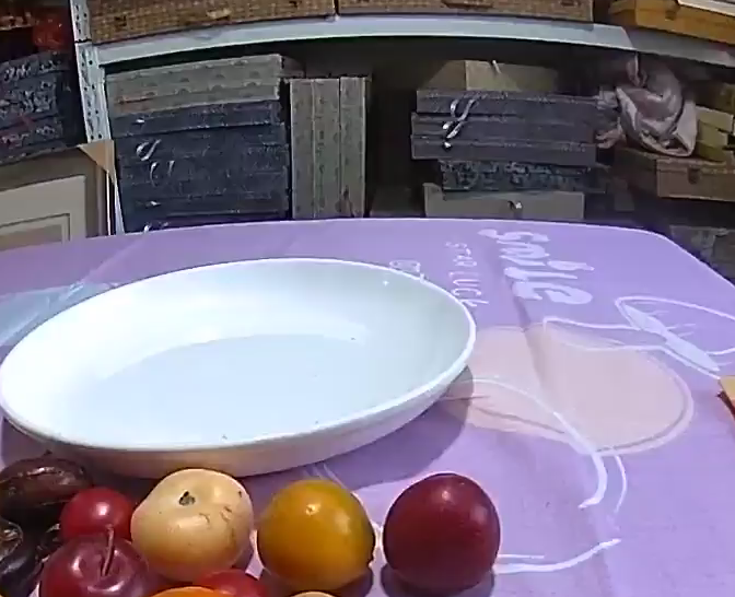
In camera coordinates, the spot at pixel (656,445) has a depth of 1 ft.
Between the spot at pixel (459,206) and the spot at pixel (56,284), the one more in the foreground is the spot at pixel (56,284).
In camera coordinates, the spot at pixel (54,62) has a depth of 5 ft.
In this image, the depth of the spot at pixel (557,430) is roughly 1 ft.
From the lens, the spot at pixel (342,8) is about 4 ft away.
